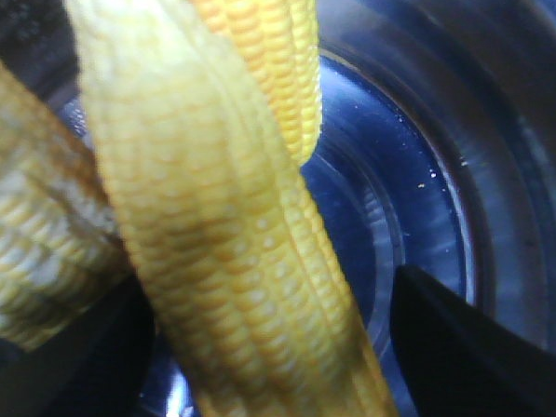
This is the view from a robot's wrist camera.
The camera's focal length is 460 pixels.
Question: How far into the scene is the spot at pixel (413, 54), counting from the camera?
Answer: Depth: 0.170 m.

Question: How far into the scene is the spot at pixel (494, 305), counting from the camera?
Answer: Depth: 0.174 m.

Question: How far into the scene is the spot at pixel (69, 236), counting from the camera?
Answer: Depth: 0.105 m.

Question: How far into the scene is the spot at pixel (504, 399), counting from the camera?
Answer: Depth: 0.071 m.

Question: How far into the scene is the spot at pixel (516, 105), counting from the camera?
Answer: Depth: 0.147 m.

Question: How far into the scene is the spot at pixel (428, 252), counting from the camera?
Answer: Depth: 0.187 m.

